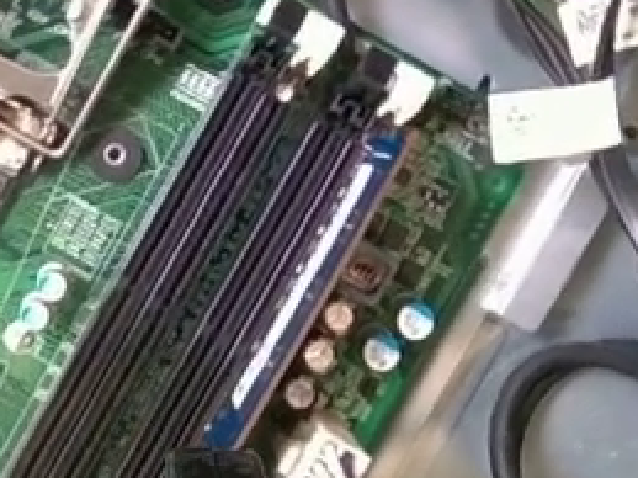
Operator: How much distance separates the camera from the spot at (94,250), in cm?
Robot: ~20.8cm.
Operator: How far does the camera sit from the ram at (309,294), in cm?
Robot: ~19.5cm.
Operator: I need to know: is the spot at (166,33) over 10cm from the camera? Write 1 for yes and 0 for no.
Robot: 1
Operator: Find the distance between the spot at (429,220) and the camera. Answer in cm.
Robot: ~22.0cm.
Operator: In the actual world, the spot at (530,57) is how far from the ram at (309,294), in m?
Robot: ~0.081m.
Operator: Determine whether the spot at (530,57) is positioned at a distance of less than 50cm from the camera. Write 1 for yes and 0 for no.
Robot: 1
